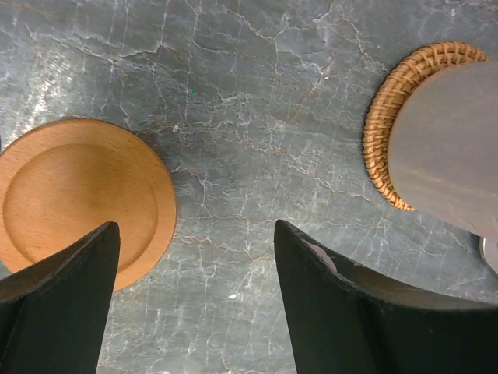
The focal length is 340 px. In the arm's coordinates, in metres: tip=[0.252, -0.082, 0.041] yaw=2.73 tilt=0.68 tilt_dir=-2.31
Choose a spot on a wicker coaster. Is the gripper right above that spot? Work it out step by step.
Wicker coaster: pixel (440, 54)
Spot straight below the gripper: (180, 208)
Offset right in the image ≈ 0.145 m
Offset up in the image ≈ 0.080 m
Image right, in the arm's axes = (cos(yaw), sin(yaw)) = (cos(2.73), sin(2.73)) = (-0.916, 0.400)
Image up, in the arm's axes = (-sin(yaw), cos(yaw)) = (-0.400, -0.916)
Move = offset right * image right + offset up * image up = 0.145 * (-0.916, 0.400) + 0.080 * (-0.400, -0.916) = (-0.165, -0.015) m
Goal = tip + move = (0.252, -0.082) + (-0.165, -0.015) = (0.087, -0.097) m
Distance to move = sqrt((-0.165)^2 + (-0.015)^2) = 0.166 m
Lined up (within 0.02 m)? 0.166 >= 0.02, so no
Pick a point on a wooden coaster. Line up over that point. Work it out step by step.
Wooden coaster: pixel (78, 175)
Spot straight below the gripper: (180, 208)
Offset right in the image ≈ -0.049 m
Offset up in the image ≈ 0.022 m
Image right, in the arm's axes = (cos(yaw), sin(yaw)) = (cos(2.73), sin(2.73)) = (-0.916, 0.400)
Image up, in the arm's axes = (-sin(yaw), cos(yaw)) = (-0.400, -0.916)
Move = offset right * image right + offset up * image up = -0.049 * (-0.916, 0.400) + 0.022 * (-0.400, -0.916) = (0.036, -0.040) m
Goal = tip + move = (0.252, -0.082) + (0.036, -0.040) = (0.288, -0.122) m
Distance to move = sqrt(0.036^2 + (-0.040)^2) = 0.054 m
Lined up already (within 0.02 m)? 0.054 >= 0.02, so no
